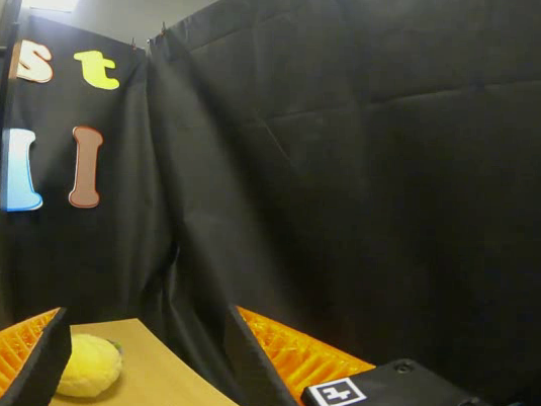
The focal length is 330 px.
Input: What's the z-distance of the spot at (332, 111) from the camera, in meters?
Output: Close to 0.813 m.
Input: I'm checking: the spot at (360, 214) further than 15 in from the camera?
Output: yes
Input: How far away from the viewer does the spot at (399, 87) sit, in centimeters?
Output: 70.1 cm.
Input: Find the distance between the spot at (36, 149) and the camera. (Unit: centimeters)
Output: Maybe 72.8 cm.
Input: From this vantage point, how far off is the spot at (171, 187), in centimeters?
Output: Approximately 109.6 cm.
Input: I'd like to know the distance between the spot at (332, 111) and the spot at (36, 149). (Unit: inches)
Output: I'd say 33.2 in.
